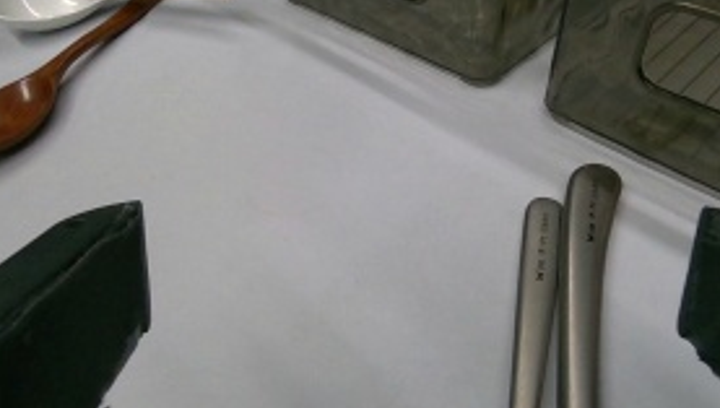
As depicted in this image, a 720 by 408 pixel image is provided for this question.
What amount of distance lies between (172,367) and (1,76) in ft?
0.73

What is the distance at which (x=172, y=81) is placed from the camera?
28.1 cm

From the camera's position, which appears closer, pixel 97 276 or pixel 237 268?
pixel 97 276

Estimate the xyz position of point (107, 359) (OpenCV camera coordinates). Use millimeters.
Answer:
(-34, 21, 77)

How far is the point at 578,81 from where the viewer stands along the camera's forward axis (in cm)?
21.4

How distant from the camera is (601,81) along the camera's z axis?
20.6cm

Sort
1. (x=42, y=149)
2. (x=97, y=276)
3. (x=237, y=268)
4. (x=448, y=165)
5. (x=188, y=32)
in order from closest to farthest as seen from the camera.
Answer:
(x=97, y=276) < (x=237, y=268) < (x=448, y=165) < (x=42, y=149) < (x=188, y=32)

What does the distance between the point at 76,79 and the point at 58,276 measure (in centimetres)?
26.4

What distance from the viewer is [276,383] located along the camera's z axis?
16.7 cm

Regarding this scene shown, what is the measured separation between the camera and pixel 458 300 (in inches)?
7.07

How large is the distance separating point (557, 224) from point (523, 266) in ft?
0.07

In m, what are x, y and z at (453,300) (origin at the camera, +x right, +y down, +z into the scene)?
(0.029, 0.030, 0.180)

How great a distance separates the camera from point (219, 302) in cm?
18.8

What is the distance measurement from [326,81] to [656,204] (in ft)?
0.49

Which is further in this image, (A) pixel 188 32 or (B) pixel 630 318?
(A) pixel 188 32

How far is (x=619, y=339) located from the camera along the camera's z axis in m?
0.17

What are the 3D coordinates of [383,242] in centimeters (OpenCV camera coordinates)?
(0.8, 1.3, 19.8)

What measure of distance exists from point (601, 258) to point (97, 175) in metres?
0.20

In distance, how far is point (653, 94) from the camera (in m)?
0.20

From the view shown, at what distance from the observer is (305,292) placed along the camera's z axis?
0.615 ft

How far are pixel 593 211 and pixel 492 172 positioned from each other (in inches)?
1.58

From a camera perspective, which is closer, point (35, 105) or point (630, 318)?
point (630, 318)

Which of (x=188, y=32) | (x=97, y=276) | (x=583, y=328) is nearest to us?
(x=97, y=276)
